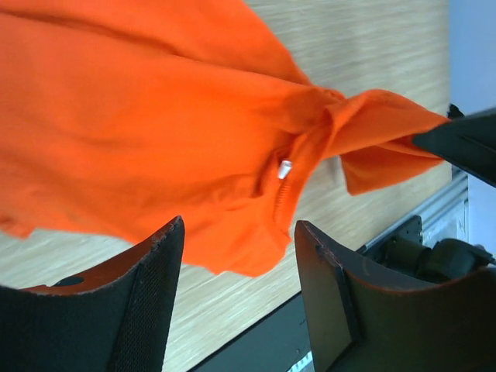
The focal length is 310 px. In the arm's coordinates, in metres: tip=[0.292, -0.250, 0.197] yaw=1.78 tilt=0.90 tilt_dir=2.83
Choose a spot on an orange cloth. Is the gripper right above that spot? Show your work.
Orange cloth: pixel (154, 132)
Spot straight below the gripper: (147, 185)
Gap right in the picture ≈ 0.008 m
Gap up in the picture ≈ 0.051 m
Picture right, in the arm's axes = (cos(yaw), sin(yaw)) = (cos(1.78), sin(1.78)) = (-0.208, 0.978)
Picture up, in the arm's axes = (-sin(yaw), cos(yaw)) = (-0.978, -0.208)
Move = gap right · picture right + gap up · picture up = 0.008 · (-0.208, 0.978) + 0.051 · (-0.978, -0.208) = (-0.052, -0.003) m
New position = tip + move = (0.292, -0.250) + (-0.052, -0.003) = (0.240, -0.253) m
Distance to move = √((-0.052)² + (-0.003)²) = 0.052 m
Lined up (within 0.02 m)? 0.052 ≥ 0.02, so no
